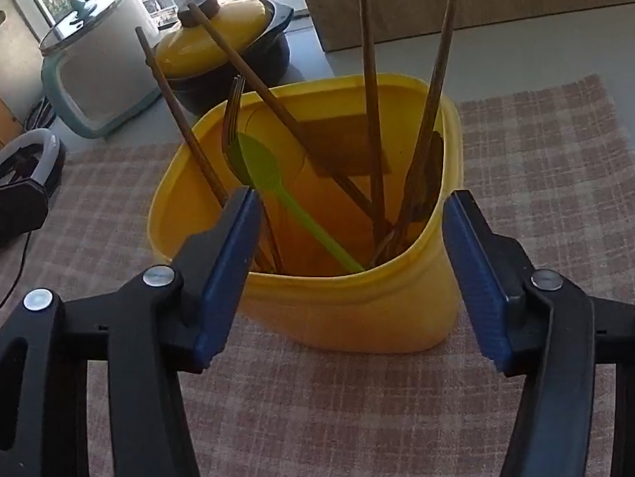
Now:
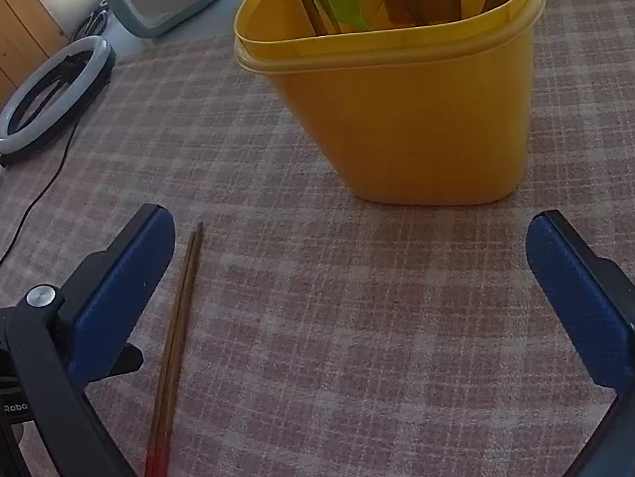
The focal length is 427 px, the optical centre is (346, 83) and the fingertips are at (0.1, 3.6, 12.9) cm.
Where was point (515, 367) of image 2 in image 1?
out of view
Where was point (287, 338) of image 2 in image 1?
[239, 467]
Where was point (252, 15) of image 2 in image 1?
[166, 206]
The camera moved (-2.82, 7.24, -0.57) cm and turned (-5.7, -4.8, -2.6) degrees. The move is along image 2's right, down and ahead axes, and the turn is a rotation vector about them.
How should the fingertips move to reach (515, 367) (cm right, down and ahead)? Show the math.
In image 1: out of view, so can't triangulate
Estimated depth ≈ 16.6 cm
Right of the camera ≈ 8.4 cm
Down from the camera ≈ 14.1 cm
Offset = (right, down, depth) − fingertips = (8.4, 14.1, 16.6) − (0.1, 3.6, 12.9) = (8.3, 10.5, 3.7) cm
Would the fingertips close on that exact spot? no
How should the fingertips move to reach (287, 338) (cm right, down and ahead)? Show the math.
In image 1: (239, 467)
Lens distortion: too large to triangulate
Estimated depth ≈ 21.7 cm
Right of the camera ≈ -3.5 cm
Down from the camera ≈ 15.0 cm
Offset = (right, down, depth) − fingertips = (-3.5, 15.0, 21.7) − (0.1, 3.6, 12.9) = (-3.6, 11.4, 8.8) cm
Would the fingertips close on that exact spot? no
